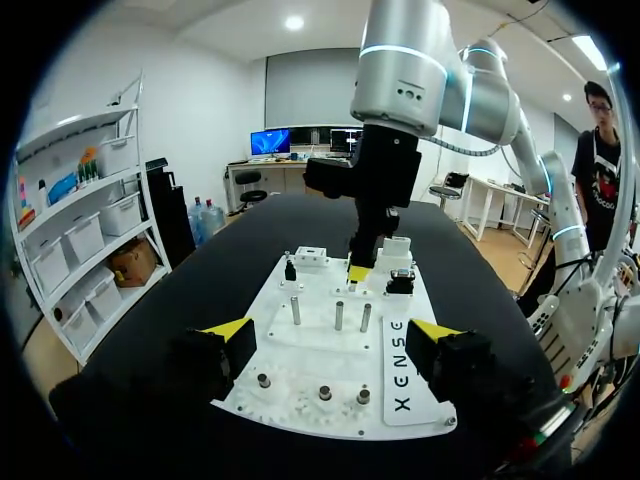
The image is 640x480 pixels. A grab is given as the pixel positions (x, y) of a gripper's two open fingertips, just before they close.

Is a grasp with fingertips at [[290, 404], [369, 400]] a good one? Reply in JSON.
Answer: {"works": false, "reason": "slips"}

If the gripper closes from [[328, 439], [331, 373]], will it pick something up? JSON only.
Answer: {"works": true}

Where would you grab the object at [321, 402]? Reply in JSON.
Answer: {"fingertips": [[329, 426], [332, 387]]}

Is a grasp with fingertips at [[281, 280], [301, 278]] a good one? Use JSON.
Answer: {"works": true}

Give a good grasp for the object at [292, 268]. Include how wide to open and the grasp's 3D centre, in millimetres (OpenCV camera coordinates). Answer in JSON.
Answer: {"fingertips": [[275, 278], [308, 281]], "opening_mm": 52, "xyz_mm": [-57, 52, 307]}

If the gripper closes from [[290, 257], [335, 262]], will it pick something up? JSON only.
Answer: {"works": true}

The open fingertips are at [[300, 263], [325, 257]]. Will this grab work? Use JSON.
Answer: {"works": false, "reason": "too_narrow"}

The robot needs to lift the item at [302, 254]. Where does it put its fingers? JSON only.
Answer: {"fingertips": [[288, 258], [335, 261]]}

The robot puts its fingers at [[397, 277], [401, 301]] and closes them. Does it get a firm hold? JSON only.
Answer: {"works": true}

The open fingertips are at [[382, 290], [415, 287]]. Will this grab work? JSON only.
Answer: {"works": true}

